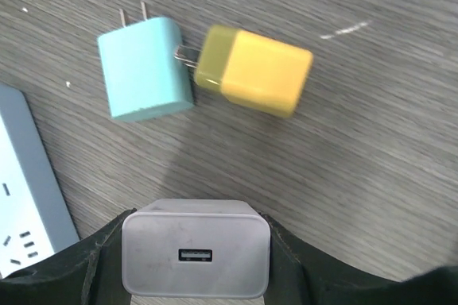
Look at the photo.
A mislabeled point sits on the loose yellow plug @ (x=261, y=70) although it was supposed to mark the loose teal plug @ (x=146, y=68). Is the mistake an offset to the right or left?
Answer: right
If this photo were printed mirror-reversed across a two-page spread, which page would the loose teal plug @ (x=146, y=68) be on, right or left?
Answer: right
